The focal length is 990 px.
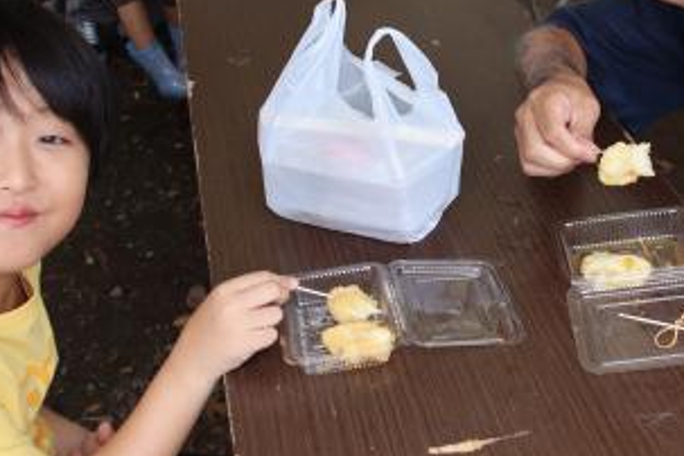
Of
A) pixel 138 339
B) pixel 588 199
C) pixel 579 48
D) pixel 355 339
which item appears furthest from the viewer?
pixel 138 339

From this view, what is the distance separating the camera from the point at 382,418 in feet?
3.56

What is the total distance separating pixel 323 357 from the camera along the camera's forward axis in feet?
3.84

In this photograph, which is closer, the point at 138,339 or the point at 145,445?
the point at 145,445

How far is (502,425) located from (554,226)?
391 millimetres

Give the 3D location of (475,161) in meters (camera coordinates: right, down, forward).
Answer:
(0.21, -0.10, 1.53)

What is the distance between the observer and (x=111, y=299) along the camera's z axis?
10.2 feet

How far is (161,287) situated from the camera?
10.3 feet

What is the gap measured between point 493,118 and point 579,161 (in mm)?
240

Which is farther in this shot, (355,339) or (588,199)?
(588,199)

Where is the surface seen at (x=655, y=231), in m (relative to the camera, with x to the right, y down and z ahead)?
(0.43, 0.01, 1.33)

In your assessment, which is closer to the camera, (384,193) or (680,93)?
(384,193)

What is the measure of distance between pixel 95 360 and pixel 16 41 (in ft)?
5.63

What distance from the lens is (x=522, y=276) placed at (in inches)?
49.9

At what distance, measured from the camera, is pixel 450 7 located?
80.9 inches

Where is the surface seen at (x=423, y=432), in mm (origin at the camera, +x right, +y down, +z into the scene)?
(87, 213, 1057)

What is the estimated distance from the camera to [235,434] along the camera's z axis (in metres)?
1.09

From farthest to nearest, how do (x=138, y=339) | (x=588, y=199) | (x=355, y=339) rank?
(x=138, y=339) > (x=588, y=199) > (x=355, y=339)

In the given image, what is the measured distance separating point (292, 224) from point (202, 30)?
0.80m

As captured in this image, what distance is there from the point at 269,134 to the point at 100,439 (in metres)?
0.57

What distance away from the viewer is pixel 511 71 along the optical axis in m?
1.78

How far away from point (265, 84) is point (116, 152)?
2.16 meters

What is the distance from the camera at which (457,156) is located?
134 centimetres
